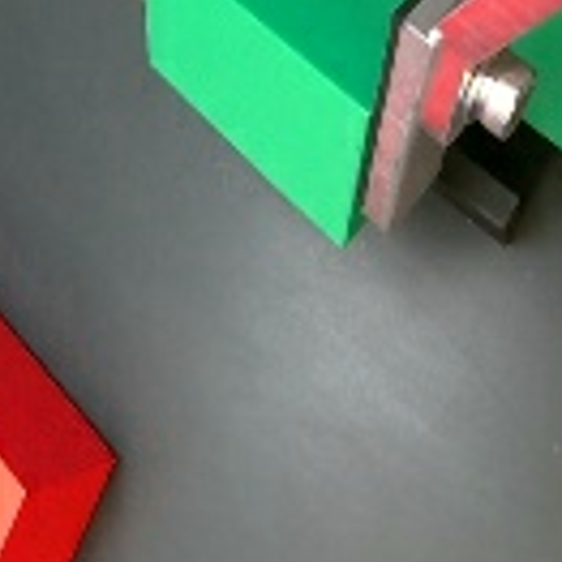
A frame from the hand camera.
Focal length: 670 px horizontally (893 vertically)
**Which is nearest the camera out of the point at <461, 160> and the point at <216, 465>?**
the point at <461, 160>

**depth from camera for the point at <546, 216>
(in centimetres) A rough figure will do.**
roughly 20 centimetres

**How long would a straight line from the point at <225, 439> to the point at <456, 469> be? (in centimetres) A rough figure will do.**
roughly 8 centimetres

